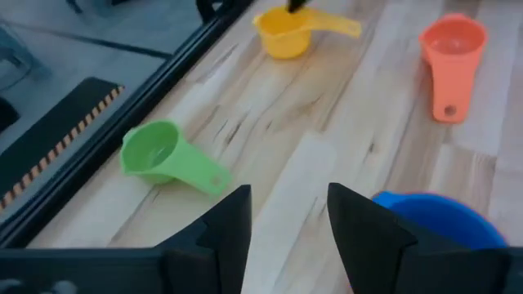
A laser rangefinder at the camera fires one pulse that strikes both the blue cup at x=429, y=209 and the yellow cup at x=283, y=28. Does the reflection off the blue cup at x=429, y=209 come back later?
no
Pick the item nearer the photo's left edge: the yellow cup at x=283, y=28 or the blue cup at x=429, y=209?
the yellow cup
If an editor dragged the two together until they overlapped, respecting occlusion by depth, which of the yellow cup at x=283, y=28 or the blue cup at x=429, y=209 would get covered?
the yellow cup
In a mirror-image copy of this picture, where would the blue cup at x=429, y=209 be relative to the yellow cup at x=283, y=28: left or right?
left
